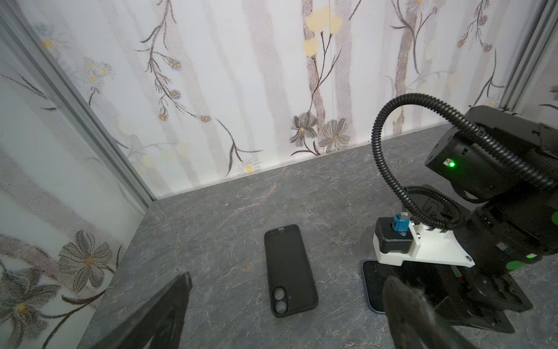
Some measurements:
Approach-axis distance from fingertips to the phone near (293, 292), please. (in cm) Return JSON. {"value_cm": 13.8}
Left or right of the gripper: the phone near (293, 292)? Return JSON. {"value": "right"}
